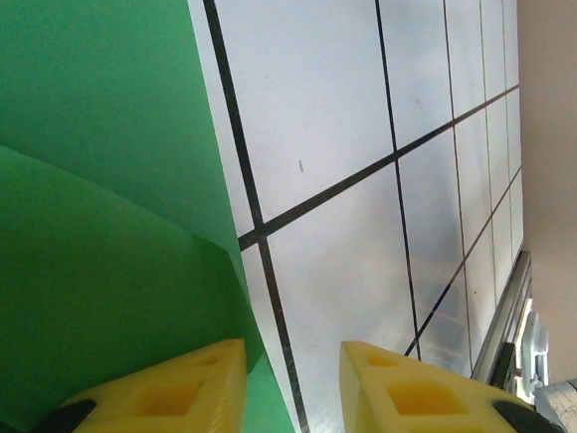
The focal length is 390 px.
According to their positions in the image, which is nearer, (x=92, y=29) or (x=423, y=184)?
(x=92, y=29)

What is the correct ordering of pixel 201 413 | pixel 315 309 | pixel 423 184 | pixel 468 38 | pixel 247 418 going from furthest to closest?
pixel 468 38, pixel 423 184, pixel 315 309, pixel 247 418, pixel 201 413

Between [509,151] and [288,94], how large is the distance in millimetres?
399

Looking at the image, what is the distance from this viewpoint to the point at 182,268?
3.37 inches

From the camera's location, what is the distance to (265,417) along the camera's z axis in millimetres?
111

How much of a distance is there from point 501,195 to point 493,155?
0.056m

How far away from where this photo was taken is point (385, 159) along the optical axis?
0.584 feet

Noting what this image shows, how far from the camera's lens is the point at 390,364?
7.7 cm

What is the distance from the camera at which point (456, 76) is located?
0.265m

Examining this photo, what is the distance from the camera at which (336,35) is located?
0.143 meters

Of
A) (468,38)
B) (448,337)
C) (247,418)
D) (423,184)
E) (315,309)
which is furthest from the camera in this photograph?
(468,38)

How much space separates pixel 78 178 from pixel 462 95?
274 mm

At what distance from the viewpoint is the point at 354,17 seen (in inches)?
6.05

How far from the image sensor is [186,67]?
0.090 metres

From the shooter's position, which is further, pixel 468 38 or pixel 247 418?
pixel 468 38

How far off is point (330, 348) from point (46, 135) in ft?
0.375

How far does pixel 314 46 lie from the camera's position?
0.132 metres

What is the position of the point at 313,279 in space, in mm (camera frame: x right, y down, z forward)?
(9, 21, 135)

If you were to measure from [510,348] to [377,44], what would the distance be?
0.389m

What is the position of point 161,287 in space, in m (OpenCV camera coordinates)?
(-0.026, 0.015, 0.081)

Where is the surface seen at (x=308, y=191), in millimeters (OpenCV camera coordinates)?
(7, -8, 131)

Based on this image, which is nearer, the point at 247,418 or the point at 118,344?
the point at 118,344

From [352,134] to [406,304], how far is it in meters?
0.097
